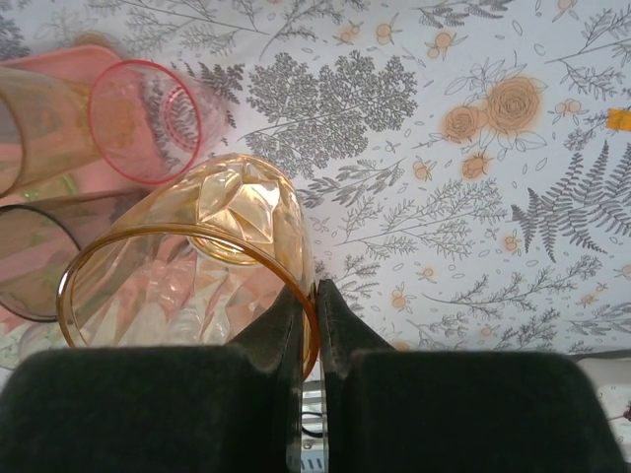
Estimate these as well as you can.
Along the viewing direction, how far away is point (368, 291), in mm? Digits only.
390

Next, the distance between point (368, 291) and point (572, 290). Use mm. Digits only.
193

Which has more distance from the camera: point (503, 30) or point (139, 63)?
point (503, 30)

